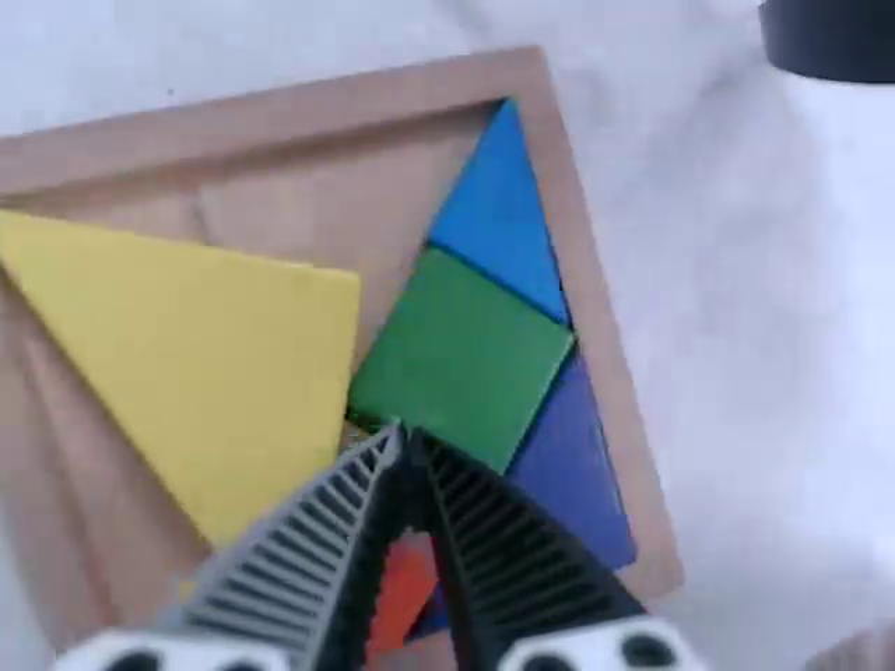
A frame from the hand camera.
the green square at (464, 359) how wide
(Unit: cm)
The green square at (464, 359): about 3.5 cm.
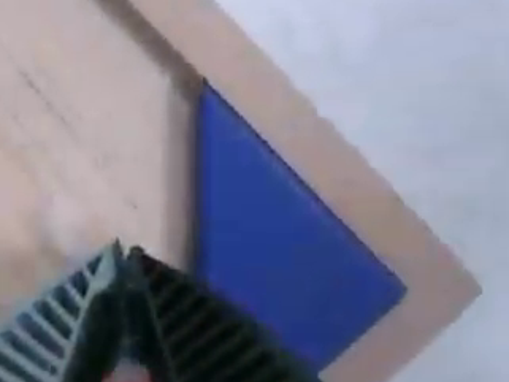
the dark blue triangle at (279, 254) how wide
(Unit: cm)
The dark blue triangle at (279, 254): about 2.3 cm.
